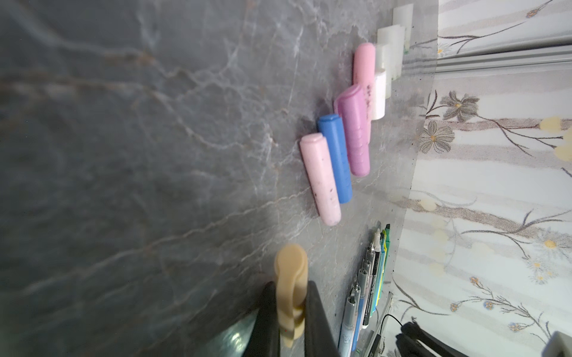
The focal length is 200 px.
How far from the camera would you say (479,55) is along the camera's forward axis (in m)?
0.582

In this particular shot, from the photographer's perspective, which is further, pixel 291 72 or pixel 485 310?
pixel 485 310

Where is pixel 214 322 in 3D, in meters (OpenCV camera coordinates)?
(-0.029, 0.050, 0.073)

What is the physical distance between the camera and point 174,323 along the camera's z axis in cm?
6.0

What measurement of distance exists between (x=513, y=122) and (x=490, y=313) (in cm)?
50.5

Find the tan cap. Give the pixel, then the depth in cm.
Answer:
(290, 271), 6.7 cm

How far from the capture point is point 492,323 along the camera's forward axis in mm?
560

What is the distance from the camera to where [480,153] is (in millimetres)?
585

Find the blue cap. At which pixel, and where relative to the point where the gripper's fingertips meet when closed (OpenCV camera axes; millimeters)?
[336, 158], offset (25, -60, 18)

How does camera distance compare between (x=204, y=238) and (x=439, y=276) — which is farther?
(x=439, y=276)

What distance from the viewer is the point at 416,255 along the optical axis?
66.8 centimetres

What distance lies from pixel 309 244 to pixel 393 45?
0.151 m

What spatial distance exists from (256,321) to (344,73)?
0.413 feet

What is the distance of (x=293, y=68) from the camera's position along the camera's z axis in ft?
0.272

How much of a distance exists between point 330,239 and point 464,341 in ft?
2.542

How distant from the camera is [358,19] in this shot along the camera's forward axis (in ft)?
0.406

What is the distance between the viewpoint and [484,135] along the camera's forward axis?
1.909 feet

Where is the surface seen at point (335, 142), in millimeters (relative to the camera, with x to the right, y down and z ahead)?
(23, -17, 107)

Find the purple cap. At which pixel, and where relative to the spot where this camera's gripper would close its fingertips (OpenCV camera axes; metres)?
(356, 132), offset (0.039, -0.075, 0.026)

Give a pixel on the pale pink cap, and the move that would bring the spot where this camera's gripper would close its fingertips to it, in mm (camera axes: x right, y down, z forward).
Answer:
[320, 179], offset (15, -49, 9)

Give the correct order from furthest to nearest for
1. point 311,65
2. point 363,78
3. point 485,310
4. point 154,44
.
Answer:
point 485,310, point 363,78, point 311,65, point 154,44
